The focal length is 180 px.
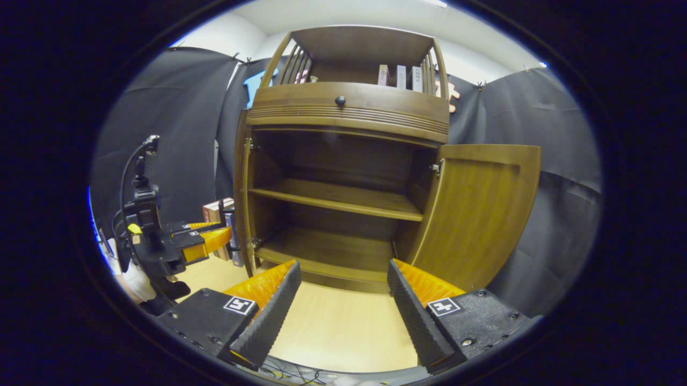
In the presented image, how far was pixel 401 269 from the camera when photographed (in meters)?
0.121

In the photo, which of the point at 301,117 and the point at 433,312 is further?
the point at 301,117

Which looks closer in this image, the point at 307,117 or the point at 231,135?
the point at 307,117

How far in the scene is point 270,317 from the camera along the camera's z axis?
0.064 m

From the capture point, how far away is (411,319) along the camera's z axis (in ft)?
0.224

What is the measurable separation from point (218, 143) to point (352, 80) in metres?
0.956

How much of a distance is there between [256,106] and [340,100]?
0.176 meters

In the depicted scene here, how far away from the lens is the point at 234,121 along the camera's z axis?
2.650 ft

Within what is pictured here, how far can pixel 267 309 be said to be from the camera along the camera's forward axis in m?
0.067

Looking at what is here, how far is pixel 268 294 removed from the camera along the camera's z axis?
0.273ft

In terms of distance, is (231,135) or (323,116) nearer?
(323,116)

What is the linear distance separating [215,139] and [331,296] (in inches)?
47.42

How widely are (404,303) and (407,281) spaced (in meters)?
0.020

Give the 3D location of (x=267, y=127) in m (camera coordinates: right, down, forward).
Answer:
(-0.153, -0.155, 0.285)

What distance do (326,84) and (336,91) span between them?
0.087 ft

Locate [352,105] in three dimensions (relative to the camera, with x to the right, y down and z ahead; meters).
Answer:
(0.012, -0.180, 0.257)

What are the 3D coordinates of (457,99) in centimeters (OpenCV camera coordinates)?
(71.5, -70.8, 74.2)

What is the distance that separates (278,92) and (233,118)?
2.820 feet

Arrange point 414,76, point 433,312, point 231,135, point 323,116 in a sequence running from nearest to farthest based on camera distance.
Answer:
point 433,312 → point 323,116 → point 414,76 → point 231,135

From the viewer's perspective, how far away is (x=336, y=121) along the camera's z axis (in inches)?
10.48

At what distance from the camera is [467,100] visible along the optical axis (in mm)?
734

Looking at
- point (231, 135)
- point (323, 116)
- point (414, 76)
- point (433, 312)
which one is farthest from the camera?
point (231, 135)

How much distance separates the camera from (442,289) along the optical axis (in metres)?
0.082
